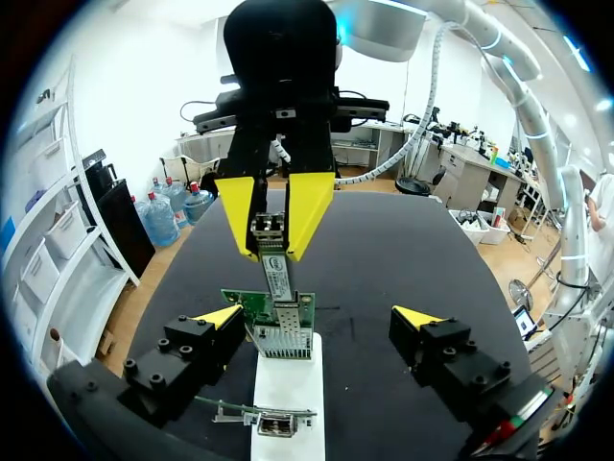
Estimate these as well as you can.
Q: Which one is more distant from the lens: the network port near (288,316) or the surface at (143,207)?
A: The surface at (143,207).
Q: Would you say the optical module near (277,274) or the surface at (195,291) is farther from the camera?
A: The surface at (195,291).
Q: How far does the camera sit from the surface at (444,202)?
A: 1.65 m.
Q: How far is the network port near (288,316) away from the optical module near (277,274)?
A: 0.05 m.
